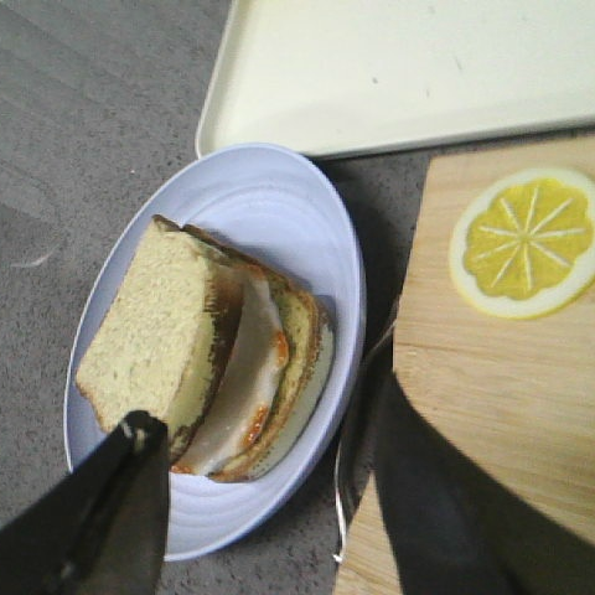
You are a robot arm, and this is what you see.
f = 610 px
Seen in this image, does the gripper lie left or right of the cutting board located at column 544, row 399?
Left
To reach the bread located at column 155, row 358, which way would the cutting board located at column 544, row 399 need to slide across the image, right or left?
Left
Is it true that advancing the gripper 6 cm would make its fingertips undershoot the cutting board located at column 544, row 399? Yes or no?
Yes
